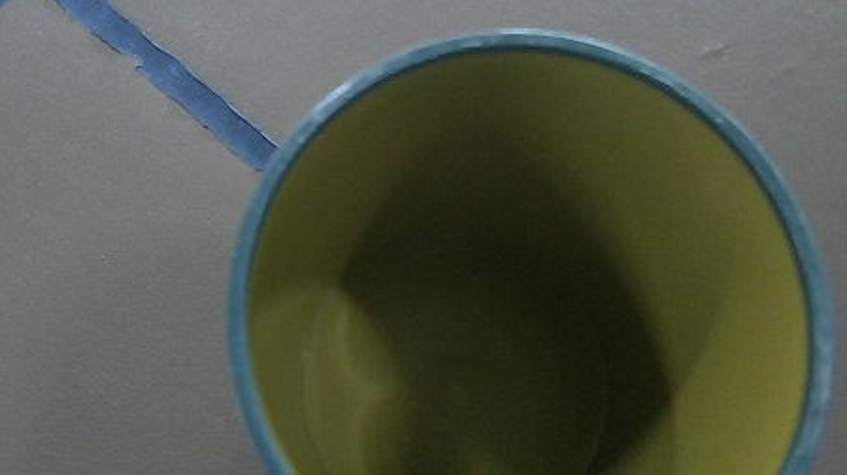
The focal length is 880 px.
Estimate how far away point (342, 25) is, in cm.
24.5
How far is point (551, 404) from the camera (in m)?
0.204
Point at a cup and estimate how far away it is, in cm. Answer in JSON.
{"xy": [534, 345], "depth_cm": 20.9}
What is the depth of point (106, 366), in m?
0.210
